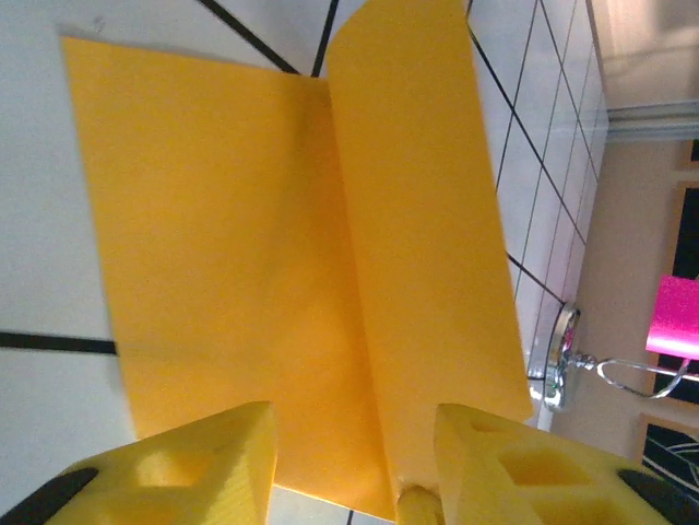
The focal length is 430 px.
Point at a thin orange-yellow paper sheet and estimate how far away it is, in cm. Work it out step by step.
Position in the image: (292, 272)
Endpoints: (271, 71), (343, 504)
Span in pixels = √((343 - 271)² + (504 - 71)²) = 439 px
True span ≈ 17.3 cm
Depth = focal length × true span / span in pixels = 430 × 17.3 / 439 = 16.9 cm
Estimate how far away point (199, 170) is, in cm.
12.7
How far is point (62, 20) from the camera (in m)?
0.096
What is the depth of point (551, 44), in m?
0.379
